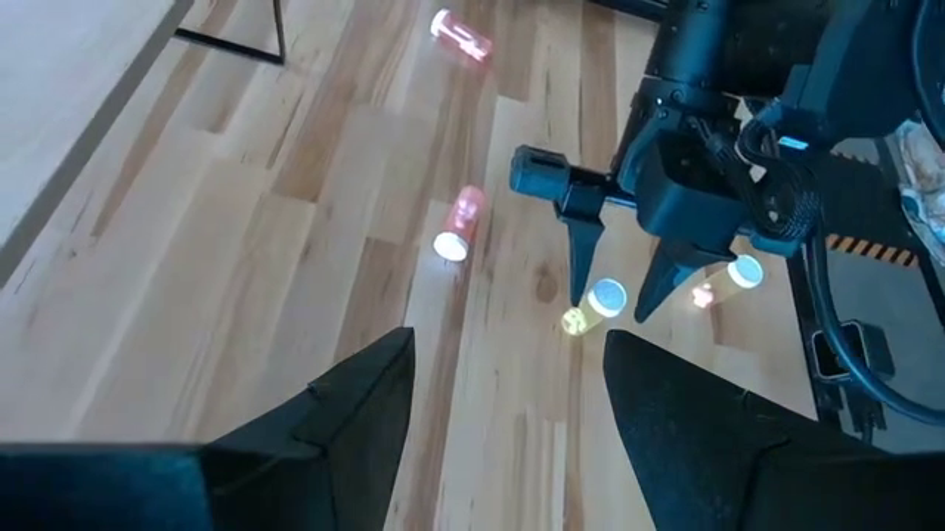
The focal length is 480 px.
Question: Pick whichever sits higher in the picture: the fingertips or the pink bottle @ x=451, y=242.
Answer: the pink bottle @ x=451, y=242

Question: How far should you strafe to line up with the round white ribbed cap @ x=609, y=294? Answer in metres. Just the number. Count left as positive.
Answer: -0.082

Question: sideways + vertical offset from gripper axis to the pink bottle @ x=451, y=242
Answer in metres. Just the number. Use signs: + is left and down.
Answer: (+0.030, +0.053)

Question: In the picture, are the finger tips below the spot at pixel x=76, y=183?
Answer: yes

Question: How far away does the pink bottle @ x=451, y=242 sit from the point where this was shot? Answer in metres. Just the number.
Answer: 0.375

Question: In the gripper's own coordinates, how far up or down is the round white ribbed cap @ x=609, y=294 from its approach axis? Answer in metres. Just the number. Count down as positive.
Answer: +0.074

